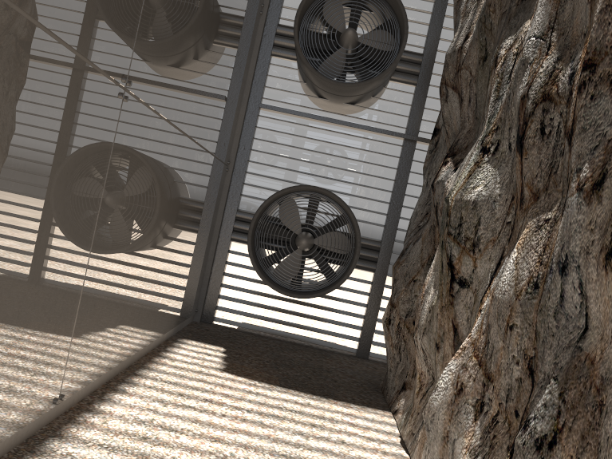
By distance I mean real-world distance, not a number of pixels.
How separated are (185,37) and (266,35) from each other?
489 cm

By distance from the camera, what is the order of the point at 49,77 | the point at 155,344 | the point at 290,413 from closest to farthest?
1. the point at 49,77
2. the point at 290,413
3. the point at 155,344

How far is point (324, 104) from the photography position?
11.5 metres

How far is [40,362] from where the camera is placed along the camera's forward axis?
15.2 ft

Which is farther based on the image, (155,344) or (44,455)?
(155,344)

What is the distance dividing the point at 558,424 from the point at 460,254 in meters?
2.44

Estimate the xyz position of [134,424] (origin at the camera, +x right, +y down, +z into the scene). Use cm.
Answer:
(-137, 155, 557)

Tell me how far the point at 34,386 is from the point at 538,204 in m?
3.45

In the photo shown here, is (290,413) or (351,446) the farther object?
(290,413)

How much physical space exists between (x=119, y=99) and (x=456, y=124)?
459 cm

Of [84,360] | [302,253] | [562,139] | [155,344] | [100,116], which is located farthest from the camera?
[302,253]

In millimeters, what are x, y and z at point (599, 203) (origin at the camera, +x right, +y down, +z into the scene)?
(1344, -120, 3289)

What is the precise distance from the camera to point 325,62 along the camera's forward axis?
1049 centimetres

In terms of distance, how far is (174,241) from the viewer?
822 centimetres

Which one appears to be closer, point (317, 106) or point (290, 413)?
point (290, 413)

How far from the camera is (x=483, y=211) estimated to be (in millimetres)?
5423

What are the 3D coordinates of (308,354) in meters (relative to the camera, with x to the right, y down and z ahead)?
(0.03, 1.87, 10.52)

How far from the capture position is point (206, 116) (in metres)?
8.52

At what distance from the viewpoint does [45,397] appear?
4.86 meters

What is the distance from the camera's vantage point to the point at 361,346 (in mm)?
11303

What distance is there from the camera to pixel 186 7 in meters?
6.45

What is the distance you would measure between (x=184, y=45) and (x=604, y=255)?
471 centimetres

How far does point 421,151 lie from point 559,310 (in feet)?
26.2
